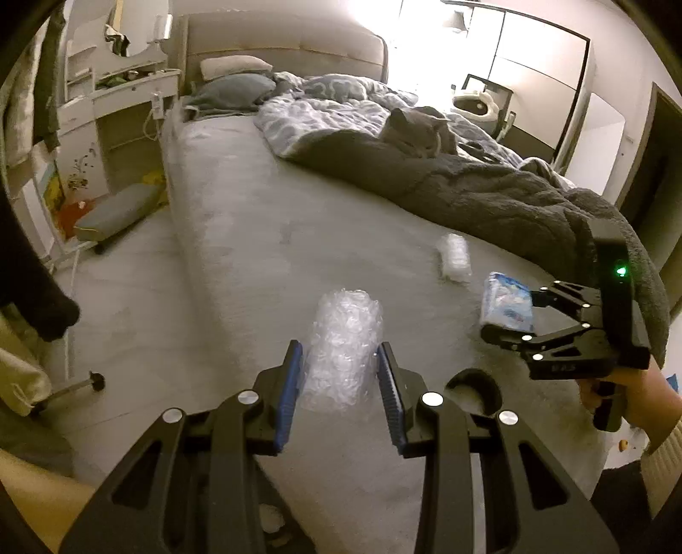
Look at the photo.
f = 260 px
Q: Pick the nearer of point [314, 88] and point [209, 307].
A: Point [209, 307]
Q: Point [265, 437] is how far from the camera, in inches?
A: Around 2.4 inches
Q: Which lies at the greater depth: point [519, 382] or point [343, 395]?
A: Point [519, 382]
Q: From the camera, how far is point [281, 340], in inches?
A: Around 8.5 inches
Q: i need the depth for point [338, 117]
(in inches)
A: Around 30.1 inches
